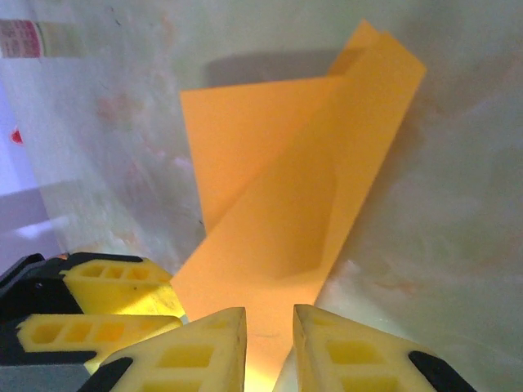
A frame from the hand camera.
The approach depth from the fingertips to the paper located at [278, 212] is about 0.026 m.
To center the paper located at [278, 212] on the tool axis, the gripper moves 0.003 m right and 0.022 m up.
